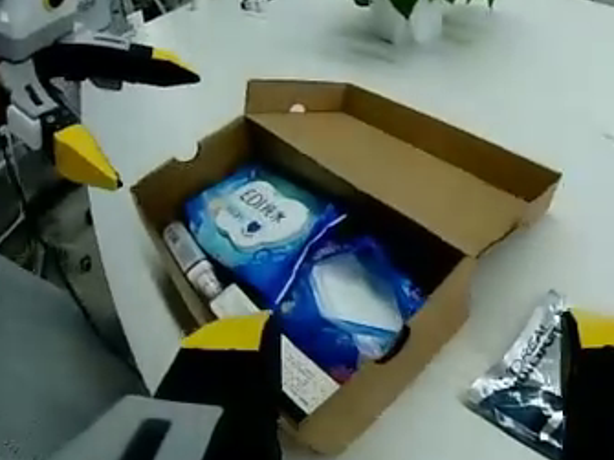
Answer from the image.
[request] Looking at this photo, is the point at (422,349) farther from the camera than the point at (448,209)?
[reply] No
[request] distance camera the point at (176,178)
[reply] About 39.6 cm
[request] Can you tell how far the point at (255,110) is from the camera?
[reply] About 41.7 cm
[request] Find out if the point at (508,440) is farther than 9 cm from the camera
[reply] Yes
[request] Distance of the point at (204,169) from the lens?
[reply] About 41.0 cm
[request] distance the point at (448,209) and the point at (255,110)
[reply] About 24.3 cm
